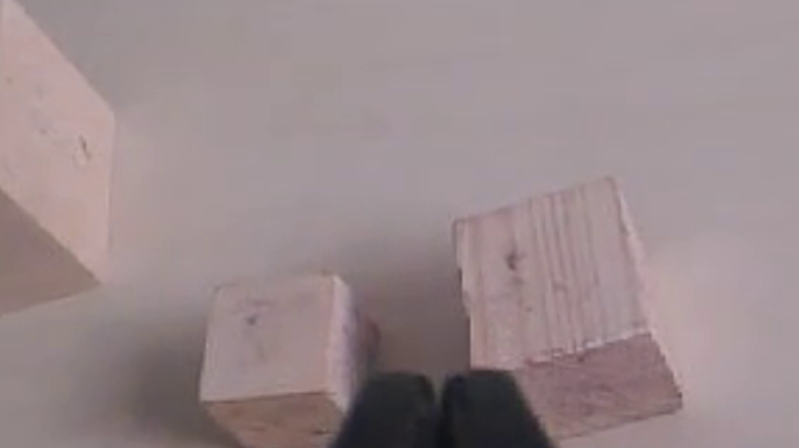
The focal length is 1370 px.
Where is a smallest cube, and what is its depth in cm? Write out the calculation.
Pixel: (288, 349)
Endpoints: (204, 364), (368, 364)
Size in pixels = 368 − 204 = 164 px
Actual size ≈ 4.8 cm
Depth = focal length × actual size / size in pixels = 1370 × 4.8 / 164 = 40.1 cm
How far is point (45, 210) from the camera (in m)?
0.458
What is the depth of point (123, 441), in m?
0.447
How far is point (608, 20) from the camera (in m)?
0.479
